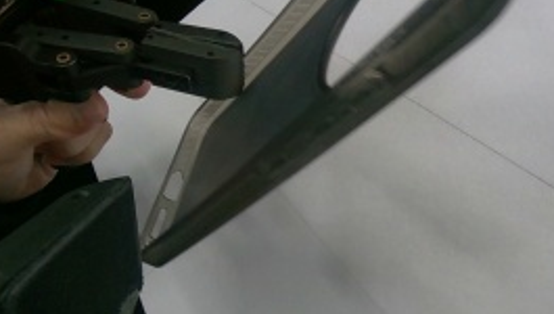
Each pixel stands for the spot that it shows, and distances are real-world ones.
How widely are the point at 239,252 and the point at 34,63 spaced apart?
0.141 metres

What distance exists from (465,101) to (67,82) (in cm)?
18.9

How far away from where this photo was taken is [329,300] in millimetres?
215

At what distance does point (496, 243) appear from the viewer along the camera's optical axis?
187mm

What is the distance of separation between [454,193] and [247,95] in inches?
4.28

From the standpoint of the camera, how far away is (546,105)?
0.210 meters

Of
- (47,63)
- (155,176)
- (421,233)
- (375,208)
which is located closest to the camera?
(47,63)

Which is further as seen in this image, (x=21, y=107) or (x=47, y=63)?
(x=21, y=107)

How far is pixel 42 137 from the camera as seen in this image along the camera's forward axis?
214 millimetres

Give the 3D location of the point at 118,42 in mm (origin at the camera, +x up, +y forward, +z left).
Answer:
(45, 187, 63)

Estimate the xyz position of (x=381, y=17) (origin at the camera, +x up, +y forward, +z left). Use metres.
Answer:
(0.096, 0.313, -0.073)

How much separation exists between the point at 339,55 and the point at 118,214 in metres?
0.257

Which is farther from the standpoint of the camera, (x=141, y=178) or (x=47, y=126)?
(x=141, y=178)

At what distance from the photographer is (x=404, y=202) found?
0.223 m

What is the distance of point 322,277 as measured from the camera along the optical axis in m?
0.224

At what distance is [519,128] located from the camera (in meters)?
0.211

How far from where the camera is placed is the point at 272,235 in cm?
25.7
